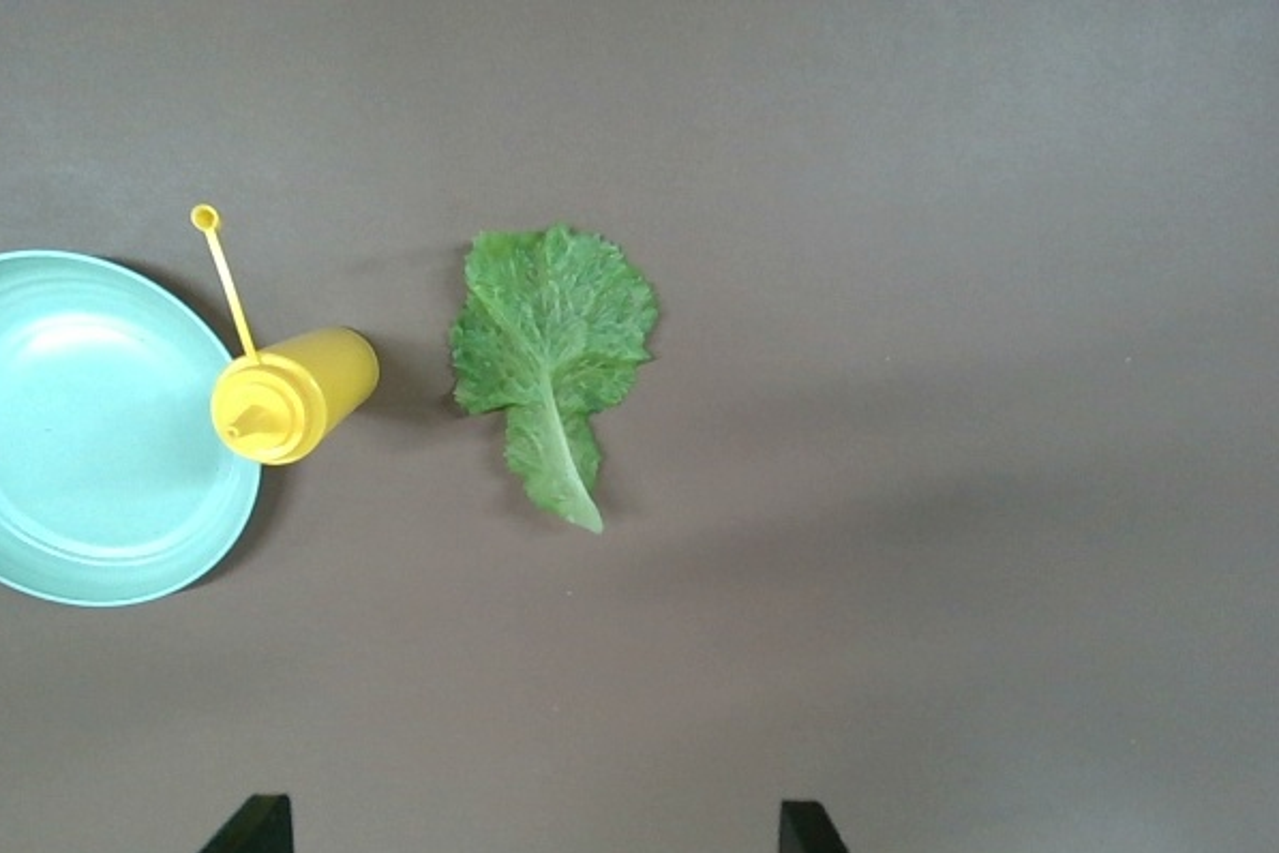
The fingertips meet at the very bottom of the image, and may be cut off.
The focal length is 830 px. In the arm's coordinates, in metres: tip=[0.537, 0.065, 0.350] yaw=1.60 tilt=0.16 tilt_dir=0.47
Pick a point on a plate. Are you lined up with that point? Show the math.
Plate: at (71, 470)
Going straight down, the gripper lands at: (534, 477)
Offset right in the image ≈ -0.269 m
Offset up in the image ≈ 0.008 m
Image right, in the arm's axes = (cos(yaw), sin(yaw)) = (cos(1.60), sin(1.60)) = (-0.029, 1.000)
Image up, in the arm's axes = (-sin(yaw), cos(yaw)) = (-1.000, -0.029)
Move = offset right * image right + offset up * image up = -0.269 * (-0.029, 1.000) + 0.008 * (-1.000, -0.029) = (0.000, -0.269) m
Target = tip + move = (0.537, 0.065) + (0.000, -0.269) = (0.537, -0.204) m
Distance to move = sqrt(0.000^2 + (-0.269)^2) = 0.269 m
Lined up (within 0.02 m)? 0.269 >= 0.02, so no
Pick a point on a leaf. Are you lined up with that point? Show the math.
Leaf: at (553, 326)
Going straight down, the gripper lands at: (534, 477)
Offset right in the image ≈ 0.013 m
Offset up in the image ≈ 0.084 m
Image right, in the arm's axes = (cos(yaw), sin(yaw)) = (cos(1.60), sin(1.60)) = (-0.029, 1.000)
Image up, in the arm's axes = (-sin(yaw), cos(yaw)) = (-1.000, -0.029)
Move = offset right * image right + offset up * image up = 0.013 * (-0.029, 1.000) + 0.084 * (-1.000, -0.029) = (-0.084, 0.011) m
Target = tip + move = (0.537, 0.065) + (-0.084, 0.011) = (0.453, 0.076) m
Distance to move = sqrt((-0.084)^2 + 0.011^2) = 0.085 m
Lined up (within 0.02 m)? 0.085 >= 0.02, so no
